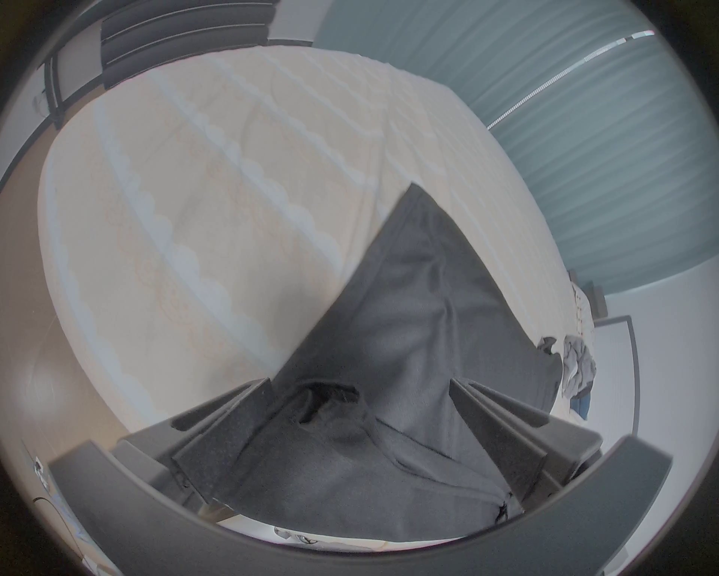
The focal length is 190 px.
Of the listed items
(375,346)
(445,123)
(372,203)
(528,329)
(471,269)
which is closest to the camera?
(375,346)

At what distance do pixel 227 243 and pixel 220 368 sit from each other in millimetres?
73

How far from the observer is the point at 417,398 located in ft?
0.438

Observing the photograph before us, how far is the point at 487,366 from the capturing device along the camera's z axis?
7.33 inches

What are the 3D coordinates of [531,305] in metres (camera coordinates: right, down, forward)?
(0.350, 0.034, 0.313)

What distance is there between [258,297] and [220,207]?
67mm

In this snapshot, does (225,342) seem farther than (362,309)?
No

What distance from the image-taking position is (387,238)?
0.154m

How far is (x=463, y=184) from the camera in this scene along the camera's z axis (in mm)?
275

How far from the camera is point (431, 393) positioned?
0.464 feet

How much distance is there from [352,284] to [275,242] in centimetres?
5.8

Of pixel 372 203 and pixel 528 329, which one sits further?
pixel 528 329

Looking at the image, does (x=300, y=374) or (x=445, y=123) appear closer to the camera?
(x=300, y=374)

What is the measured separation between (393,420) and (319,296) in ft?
0.332

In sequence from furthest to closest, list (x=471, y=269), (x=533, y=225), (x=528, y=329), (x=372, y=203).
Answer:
(x=533, y=225)
(x=528, y=329)
(x=471, y=269)
(x=372, y=203)

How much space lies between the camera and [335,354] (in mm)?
113

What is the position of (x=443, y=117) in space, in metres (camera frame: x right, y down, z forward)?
(0.213, -0.433, 0.366)

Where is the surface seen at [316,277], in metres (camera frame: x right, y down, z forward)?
(-0.028, -0.007, 0.126)

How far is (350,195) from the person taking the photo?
155 millimetres

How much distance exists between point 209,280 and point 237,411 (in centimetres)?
7.4

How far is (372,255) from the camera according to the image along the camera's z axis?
14.5 centimetres

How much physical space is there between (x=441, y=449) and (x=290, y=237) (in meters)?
0.215

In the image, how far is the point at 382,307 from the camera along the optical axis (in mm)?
137
